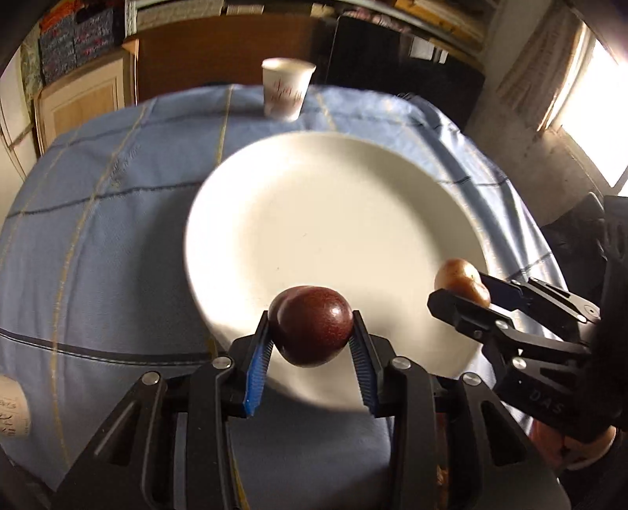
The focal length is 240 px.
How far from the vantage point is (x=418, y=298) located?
0.187 metres

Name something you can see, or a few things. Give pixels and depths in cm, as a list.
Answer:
- white paper cup (287, 88): 25.9 cm
- large white plate (333, 219): 21.4 cm
- blue checked tablecloth (117, 219): 17.6 cm
- dark red plum (312, 330): 9.4 cm

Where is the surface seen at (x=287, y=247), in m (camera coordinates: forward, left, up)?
(0.190, 0.019, 0.009)

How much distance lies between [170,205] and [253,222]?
8.7cm

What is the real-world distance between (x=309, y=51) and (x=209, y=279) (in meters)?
1.126

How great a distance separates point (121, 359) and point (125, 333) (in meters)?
0.020

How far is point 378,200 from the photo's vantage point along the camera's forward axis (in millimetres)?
237

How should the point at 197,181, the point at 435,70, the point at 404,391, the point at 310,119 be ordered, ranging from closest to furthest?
the point at 404,391 → the point at 197,181 → the point at 310,119 → the point at 435,70

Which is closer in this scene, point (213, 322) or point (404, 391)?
point (404, 391)

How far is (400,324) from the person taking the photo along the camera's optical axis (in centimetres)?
17.2

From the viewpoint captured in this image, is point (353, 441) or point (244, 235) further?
point (244, 235)

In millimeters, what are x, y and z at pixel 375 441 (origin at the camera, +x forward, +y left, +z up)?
(126, -45, -125)

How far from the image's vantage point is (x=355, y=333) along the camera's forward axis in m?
0.100

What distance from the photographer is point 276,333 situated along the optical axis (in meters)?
0.100

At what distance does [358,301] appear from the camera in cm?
17.7

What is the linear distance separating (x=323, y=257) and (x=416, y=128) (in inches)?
14.69

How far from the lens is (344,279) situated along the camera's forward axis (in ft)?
0.608

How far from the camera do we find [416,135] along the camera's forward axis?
0.367 m
